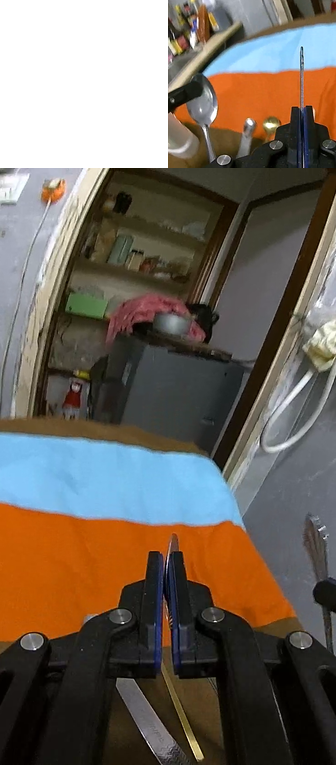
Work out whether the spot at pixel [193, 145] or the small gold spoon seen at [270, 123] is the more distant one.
The spot at pixel [193, 145].
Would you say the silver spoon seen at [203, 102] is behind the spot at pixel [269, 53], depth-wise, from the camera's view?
No.
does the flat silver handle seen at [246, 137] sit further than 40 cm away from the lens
No.
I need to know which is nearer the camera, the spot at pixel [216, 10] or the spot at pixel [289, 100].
The spot at pixel [289, 100].
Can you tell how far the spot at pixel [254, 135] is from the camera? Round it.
About 26 cm.
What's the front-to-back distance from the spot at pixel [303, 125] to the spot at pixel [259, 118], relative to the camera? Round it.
About 19 cm.
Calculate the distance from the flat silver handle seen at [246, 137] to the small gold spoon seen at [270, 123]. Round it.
About 5 cm.
